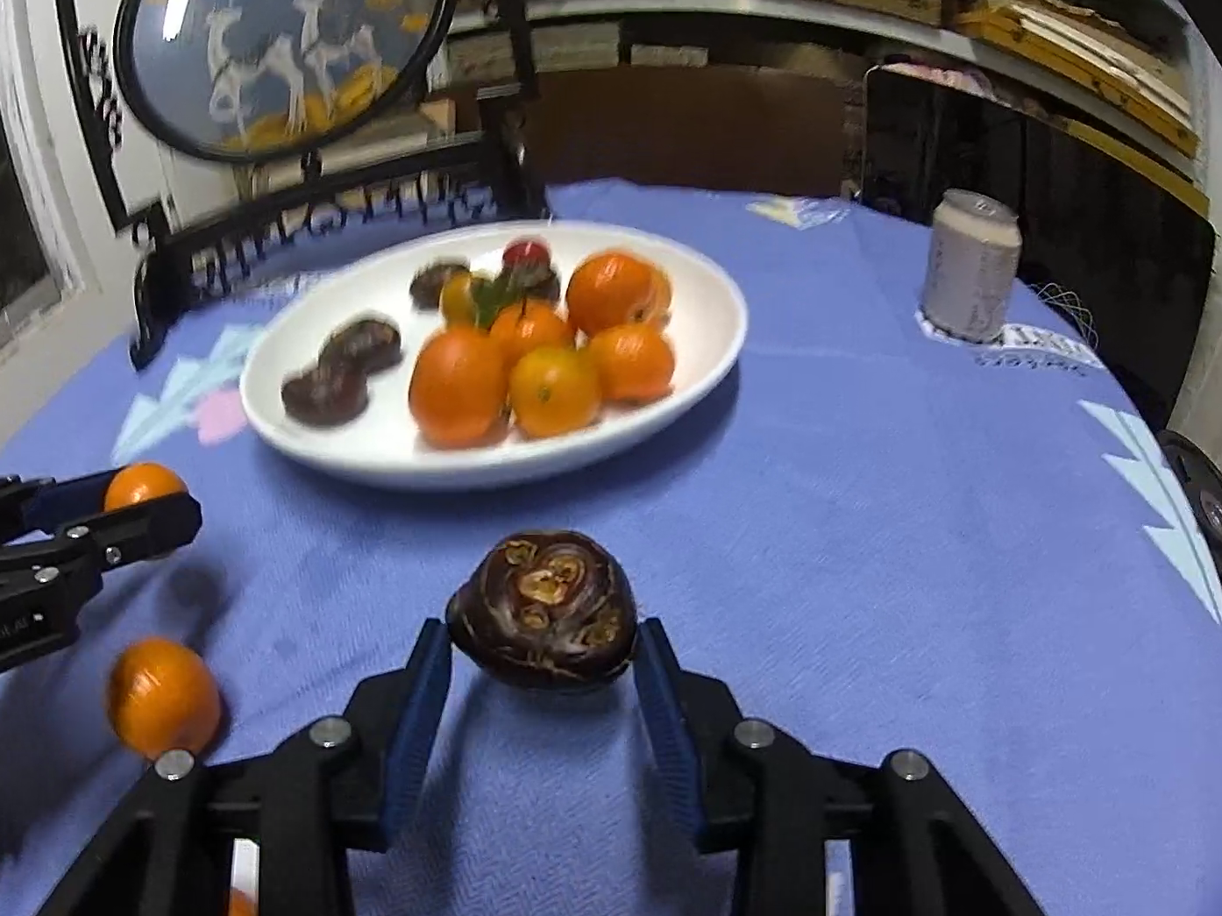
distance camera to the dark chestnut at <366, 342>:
26 centimeters
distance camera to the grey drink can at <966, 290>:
24 centimeters
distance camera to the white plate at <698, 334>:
25 centimeters
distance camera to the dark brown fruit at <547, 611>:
11 centimeters
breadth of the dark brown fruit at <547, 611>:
4 centimeters
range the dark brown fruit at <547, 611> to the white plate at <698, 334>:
19 centimeters
